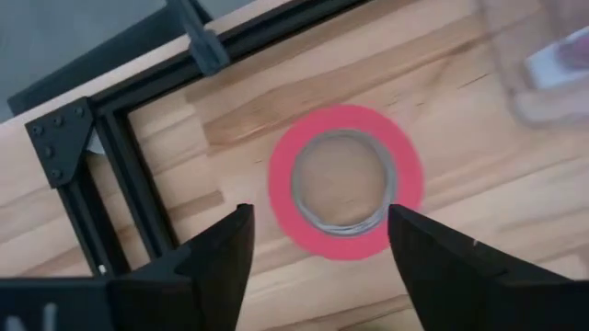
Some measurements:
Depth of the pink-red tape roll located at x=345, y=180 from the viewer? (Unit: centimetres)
25.2
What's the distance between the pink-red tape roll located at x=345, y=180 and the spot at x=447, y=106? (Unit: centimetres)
10.3
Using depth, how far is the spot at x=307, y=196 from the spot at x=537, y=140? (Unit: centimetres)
19.0
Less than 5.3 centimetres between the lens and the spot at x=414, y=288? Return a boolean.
False
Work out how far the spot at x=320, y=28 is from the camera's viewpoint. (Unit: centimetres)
24.8
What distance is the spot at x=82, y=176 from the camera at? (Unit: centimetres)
26.1
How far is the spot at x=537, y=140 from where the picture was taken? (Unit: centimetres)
23.5
